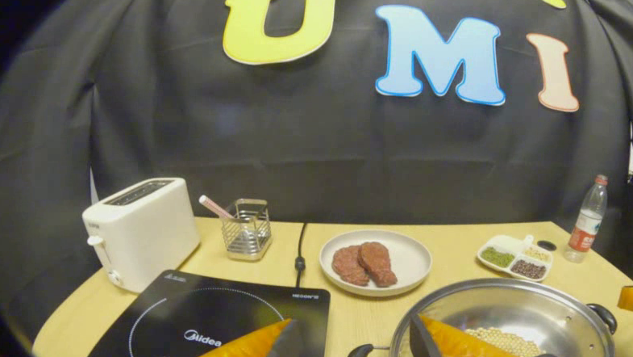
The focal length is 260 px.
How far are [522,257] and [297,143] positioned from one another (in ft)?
2.016

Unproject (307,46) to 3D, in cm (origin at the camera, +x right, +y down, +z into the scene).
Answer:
(-3.6, -39.0, 59.3)

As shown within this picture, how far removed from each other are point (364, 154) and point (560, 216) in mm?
731

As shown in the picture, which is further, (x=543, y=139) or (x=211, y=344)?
(x=543, y=139)

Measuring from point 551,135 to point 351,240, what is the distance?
72.9cm

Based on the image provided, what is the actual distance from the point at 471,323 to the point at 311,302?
0.218 metres

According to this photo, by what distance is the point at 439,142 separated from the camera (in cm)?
61.9

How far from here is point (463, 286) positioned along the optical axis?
0.264m

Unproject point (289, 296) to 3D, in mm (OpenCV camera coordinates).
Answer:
(-41, 172, 305)

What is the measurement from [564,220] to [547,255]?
1.243 ft

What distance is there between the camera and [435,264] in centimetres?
43.8

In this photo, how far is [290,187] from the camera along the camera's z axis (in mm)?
696

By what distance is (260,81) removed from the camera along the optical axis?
626 mm

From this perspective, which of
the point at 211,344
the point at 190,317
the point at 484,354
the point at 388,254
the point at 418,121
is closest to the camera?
the point at 484,354

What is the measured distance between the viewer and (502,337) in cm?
20.6

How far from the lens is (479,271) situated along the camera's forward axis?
1.272 feet

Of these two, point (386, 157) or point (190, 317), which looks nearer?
point (190, 317)

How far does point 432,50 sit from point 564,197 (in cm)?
72.1

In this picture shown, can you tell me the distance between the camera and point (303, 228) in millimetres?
637

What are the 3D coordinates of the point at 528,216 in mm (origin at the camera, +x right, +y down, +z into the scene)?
(690, 127, 628)

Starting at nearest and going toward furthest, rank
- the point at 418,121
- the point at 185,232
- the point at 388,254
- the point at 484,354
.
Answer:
1. the point at 484,354
2. the point at 388,254
3. the point at 185,232
4. the point at 418,121

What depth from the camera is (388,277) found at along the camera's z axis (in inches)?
14.86

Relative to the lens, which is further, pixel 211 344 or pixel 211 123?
pixel 211 123
